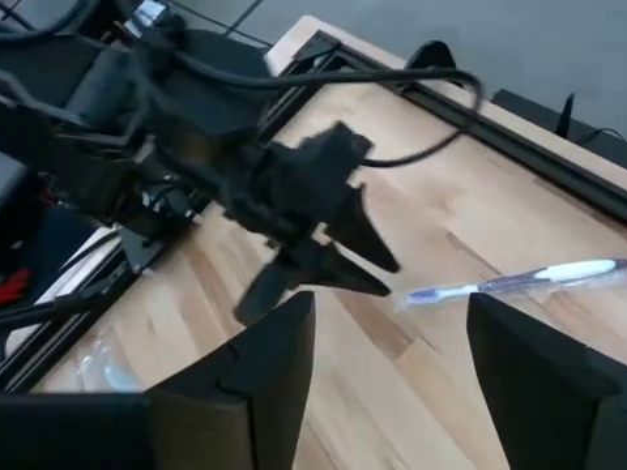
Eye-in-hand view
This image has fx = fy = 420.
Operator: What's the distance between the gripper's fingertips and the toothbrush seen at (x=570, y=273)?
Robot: 302 mm in a straight line.
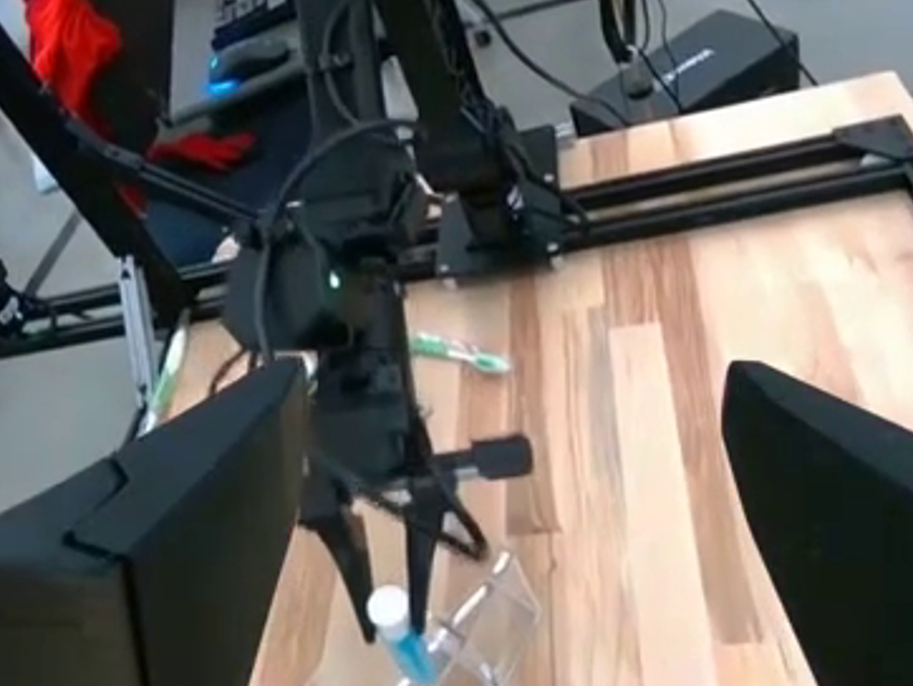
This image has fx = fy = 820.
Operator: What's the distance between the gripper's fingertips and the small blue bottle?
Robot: 381 mm in a straight line.
